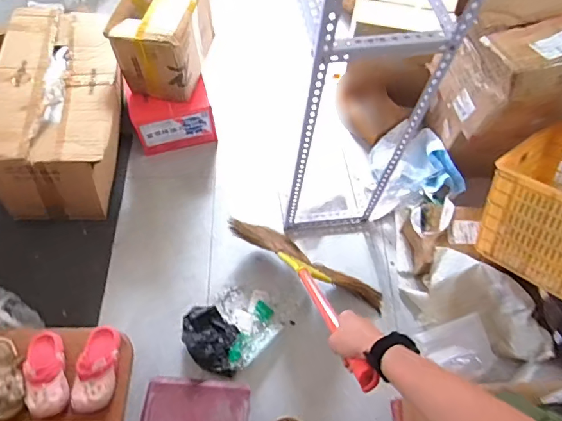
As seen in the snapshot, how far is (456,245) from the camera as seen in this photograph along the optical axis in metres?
1.410

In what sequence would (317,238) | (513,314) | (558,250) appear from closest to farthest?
(558,250)
(513,314)
(317,238)

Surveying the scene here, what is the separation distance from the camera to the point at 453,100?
4.742 ft

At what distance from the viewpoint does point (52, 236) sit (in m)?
1.562

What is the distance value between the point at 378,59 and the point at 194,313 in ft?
3.692

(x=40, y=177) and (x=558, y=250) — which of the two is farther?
(x=40, y=177)

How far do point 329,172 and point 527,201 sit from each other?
28.43 inches

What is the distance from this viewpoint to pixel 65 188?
1388 mm

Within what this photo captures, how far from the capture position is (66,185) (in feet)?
4.543

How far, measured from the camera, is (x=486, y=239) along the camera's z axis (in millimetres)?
1331

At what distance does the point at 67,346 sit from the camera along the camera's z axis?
4.118 ft

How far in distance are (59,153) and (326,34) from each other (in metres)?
0.893

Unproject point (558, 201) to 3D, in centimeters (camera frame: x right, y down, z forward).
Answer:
(69.9, -2.4, 111.0)

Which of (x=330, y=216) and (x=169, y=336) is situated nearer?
(x=169, y=336)

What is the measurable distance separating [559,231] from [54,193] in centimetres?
145.4

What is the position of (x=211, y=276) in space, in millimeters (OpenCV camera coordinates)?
(-237, 223, 1551)

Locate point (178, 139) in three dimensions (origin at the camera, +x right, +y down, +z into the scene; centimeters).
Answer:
(-39.2, -27.6, 170.6)

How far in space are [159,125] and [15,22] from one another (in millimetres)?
590

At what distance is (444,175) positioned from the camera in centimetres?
161.6

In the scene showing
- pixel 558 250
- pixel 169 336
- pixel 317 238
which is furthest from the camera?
pixel 317 238

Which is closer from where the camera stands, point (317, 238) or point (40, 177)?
point (40, 177)

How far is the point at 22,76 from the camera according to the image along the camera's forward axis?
1.424m

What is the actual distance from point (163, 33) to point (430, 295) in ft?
3.816
